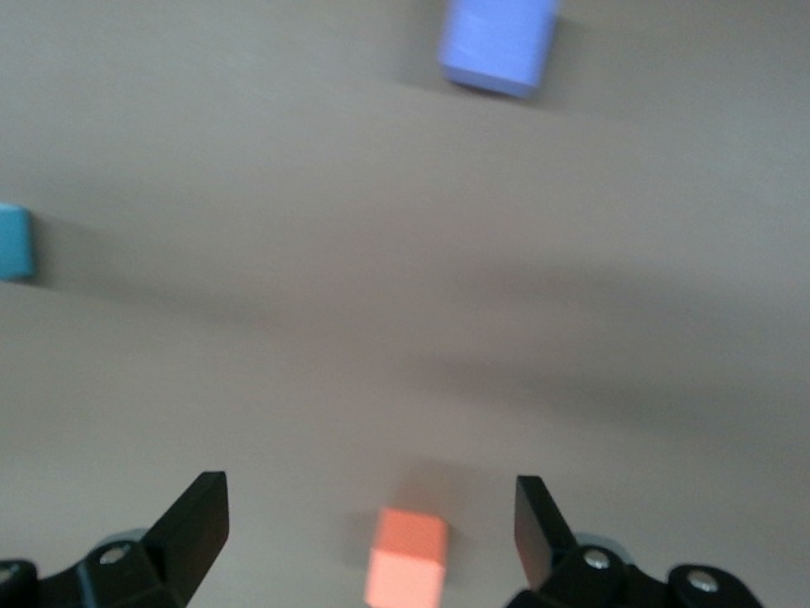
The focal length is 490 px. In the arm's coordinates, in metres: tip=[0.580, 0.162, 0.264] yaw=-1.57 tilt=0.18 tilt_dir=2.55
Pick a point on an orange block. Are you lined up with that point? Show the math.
Orange block: pixel (408, 557)
Going straight down, the gripper lands at: (423, 295)
Error right in the image ≈ -0.012 m
Error up in the image ≈ -0.227 m
Image right, in the arm's axes = (cos(yaw), sin(yaw)) = (cos(-1.57), sin(-1.57)) = (0.001, -1.000)
Image up, in the arm's axes = (-sin(yaw), cos(yaw)) = (1.000, 0.001)
Move = error right × image right + error up × image up = -0.012 × (0.001, -1.000) + (-0.227) × (1.000, 0.001) = (-0.227, 0.012) m
Goal = tip + move = (0.580, 0.162) + (-0.227, 0.012) = (0.353, 0.174) m
Distance to move = √((-0.227)² + 0.012²) = 0.227 m
Lined up (within 0.02 m)? 0.227 ≥ 0.02, so no
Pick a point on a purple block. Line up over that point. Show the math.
Purple block: pixel (500, 43)
Going straight down, the gripper lands at: (423, 295)
Error right in the image ≈ 0.053 m
Error up in the image ≈ 0.179 m
Image right, in the arm's axes = (cos(yaw), sin(yaw)) = (cos(-1.57), sin(-1.57)) = (0.001, -1.000)
Image up, in the arm's axes = (-sin(yaw), cos(yaw)) = (1.000, 0.001)
Move = error right × image right + error up × image up = 0.053 × (0.001, -1.000) + 0.179 × (1.000, 0.001) = (0.179, -0.053) m
Goal = tip + move = (0.580, 0.162) + (0.179, -0.053) = (0.759, 0.109) m
Distance to move = √(0.179² + (-0.053)²) = 0.187 m
Lined up already (within 0.02 m)? 0.187 ≥ 0.02, so no
